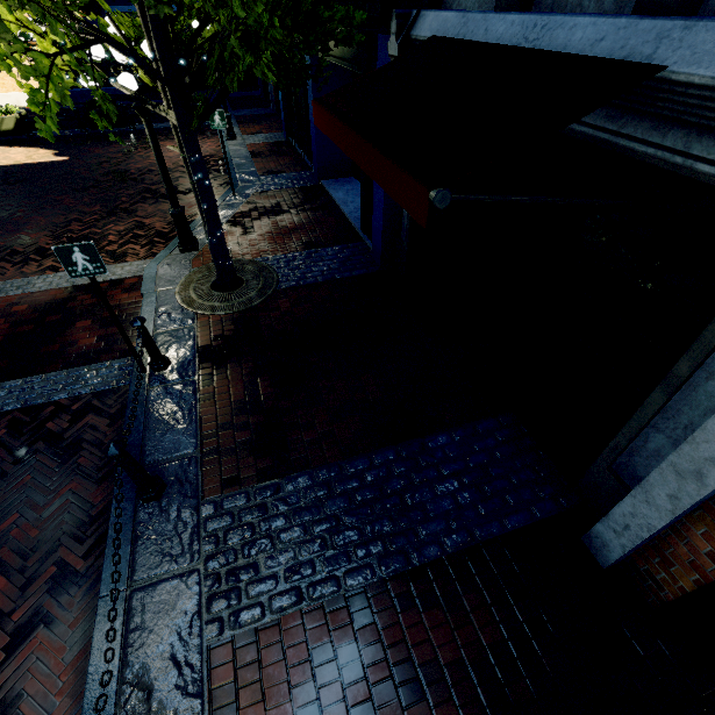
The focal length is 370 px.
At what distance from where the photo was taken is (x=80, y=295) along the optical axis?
687cm

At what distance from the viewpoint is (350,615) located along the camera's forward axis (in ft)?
10.6

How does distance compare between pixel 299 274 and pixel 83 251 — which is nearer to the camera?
pixel 83 251

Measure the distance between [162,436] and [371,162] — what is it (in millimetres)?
3863

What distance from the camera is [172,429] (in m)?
4.57

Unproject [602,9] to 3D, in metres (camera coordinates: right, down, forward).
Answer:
(1.87, -2.66, 2.84)

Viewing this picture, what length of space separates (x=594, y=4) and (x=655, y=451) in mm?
3582

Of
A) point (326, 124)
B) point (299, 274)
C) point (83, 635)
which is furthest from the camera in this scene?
point (299, 274)

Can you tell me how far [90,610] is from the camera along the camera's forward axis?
11.0 feet

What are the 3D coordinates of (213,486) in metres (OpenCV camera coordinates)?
(-1.59, 1.41, 4.07)

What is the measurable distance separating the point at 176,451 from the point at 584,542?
4.46 metres

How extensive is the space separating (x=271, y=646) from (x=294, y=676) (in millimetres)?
280

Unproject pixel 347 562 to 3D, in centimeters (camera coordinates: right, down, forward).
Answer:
(-10, 192, 351)

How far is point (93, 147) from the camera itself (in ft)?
45.9

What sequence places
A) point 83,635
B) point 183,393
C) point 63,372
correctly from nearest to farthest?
point 83,635
point 183,393
point 63,372

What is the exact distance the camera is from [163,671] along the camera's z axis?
9.63 ft

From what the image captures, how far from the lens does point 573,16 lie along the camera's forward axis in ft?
9.06

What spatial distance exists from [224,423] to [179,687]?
8.21ft

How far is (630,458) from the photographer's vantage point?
3.35 metres

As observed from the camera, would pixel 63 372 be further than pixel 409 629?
Yes

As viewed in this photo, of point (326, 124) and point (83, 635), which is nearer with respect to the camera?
point (83, 635)

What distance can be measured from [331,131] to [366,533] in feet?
13.4

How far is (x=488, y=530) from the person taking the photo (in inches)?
147
